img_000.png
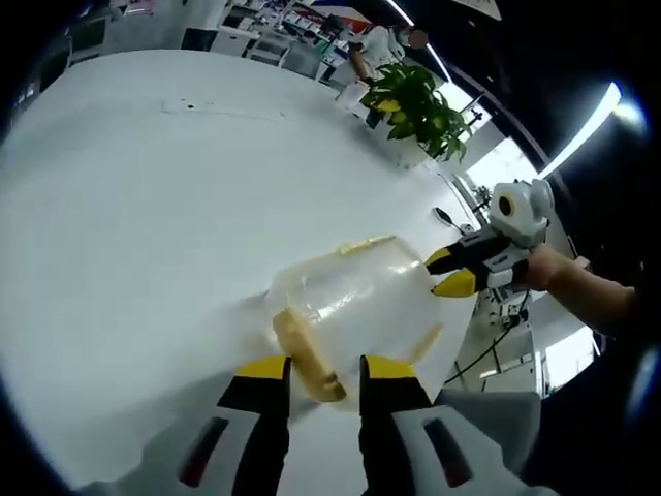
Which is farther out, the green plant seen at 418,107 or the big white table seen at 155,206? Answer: That's the green plant.
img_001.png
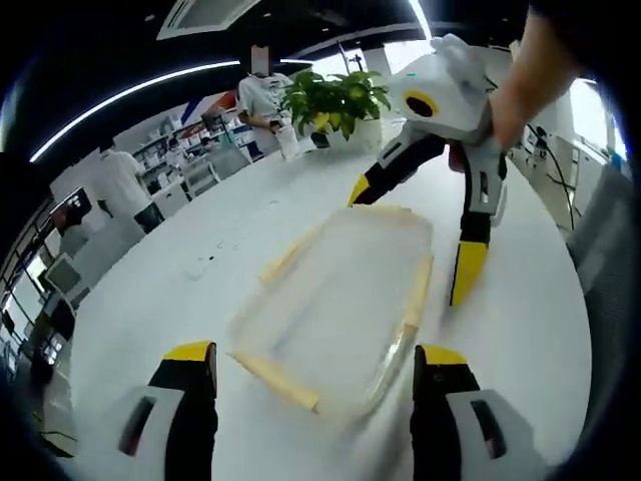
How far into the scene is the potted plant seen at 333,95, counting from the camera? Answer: 519 millimetres.
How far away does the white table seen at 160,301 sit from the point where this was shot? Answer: Approximately 299 millimetres.
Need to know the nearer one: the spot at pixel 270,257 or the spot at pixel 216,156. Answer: The spot at pixel 270,257, I think.
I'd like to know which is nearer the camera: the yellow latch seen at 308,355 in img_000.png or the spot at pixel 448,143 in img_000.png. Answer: That would be the yellow latch seen at 308,355 in img_000.png.
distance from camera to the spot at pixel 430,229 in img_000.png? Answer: About 530 millimetres from the camera.
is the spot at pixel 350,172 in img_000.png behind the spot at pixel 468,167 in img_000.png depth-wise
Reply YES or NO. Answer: NO
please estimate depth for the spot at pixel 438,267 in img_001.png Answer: It's 214 millimetres away.
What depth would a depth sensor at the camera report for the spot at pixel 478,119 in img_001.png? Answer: I'd estimate 95 millimetres.
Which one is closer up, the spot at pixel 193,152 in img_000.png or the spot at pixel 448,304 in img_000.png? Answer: That would be the spot at pixel 193,152 in img_000.png.
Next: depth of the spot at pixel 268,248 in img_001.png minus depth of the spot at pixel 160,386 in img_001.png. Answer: My estimate is 283 millimetres.
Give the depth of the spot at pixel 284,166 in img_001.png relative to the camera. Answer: Its depth is about 774 millimetres.
